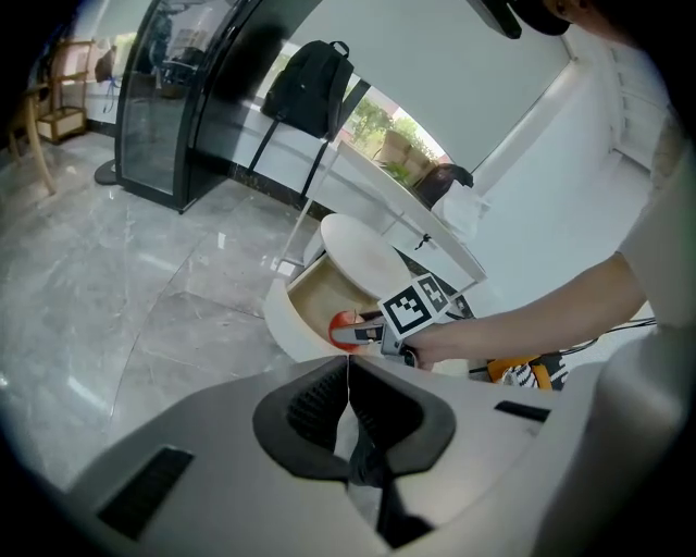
Q1. The apple at (344, 318) is how far from the camera? Use centimeters. Number only.
A1. 32

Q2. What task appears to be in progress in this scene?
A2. Moving a red object into or out of a white container.

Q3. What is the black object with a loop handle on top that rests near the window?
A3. It is a black backpack.

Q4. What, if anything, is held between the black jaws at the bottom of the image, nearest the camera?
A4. The black jaws nearest the camera do not appear to be holding anything.

Q5. Which one is more distant from the lens: the spot at (310, 313) or the spot at (370, 264)?
A5. spot at (370, 264)

Q6. Give me the depth of the spot at (310, 299). Use centimeters. Number only.
A6. 47

Q7. For this image, determine the depth of the spot at (445, 223). Use centimeters. Number only.
A7. 33

